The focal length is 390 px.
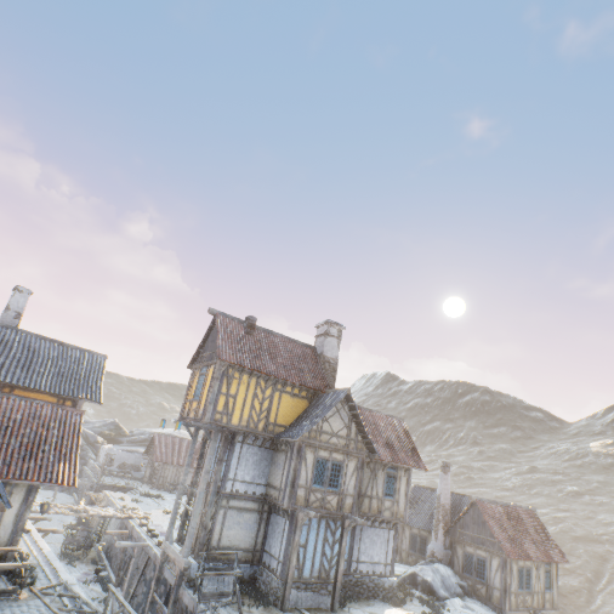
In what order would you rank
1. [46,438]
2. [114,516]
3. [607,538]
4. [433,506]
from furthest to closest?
[607,538] → [433,506] → [114,516] → [46,438]

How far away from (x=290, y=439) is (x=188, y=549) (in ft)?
21.7

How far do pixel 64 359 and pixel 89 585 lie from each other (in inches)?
536

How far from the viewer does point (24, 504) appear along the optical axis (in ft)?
47.0

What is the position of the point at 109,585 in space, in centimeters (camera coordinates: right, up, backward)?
(-637, -905, -1170)

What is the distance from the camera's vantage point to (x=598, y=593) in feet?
143

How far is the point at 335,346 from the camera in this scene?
24603mm

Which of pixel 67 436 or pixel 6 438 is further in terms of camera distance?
pixel 67 436

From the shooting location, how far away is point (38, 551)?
53.9 feet

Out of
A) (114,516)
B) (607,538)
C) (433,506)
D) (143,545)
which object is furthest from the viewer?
(607,538)

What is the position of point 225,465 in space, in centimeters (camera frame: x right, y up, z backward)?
(-403, -788, -1838)

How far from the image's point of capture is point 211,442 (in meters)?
18.3

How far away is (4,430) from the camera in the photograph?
15076mm

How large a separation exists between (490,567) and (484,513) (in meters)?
3.09

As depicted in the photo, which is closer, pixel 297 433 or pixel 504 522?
pixel 297 433

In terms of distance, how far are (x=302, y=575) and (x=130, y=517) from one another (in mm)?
15067

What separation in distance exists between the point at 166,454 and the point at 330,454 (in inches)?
1282

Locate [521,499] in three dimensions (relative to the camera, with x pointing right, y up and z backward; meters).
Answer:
(39.09, -35.74, -70.41)

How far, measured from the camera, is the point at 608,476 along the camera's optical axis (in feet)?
255

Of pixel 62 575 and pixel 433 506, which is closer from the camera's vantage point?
pixel 62 575

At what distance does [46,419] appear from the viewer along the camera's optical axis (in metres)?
16.6

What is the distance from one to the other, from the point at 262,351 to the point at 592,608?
163 feet

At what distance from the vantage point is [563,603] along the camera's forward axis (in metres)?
42.1
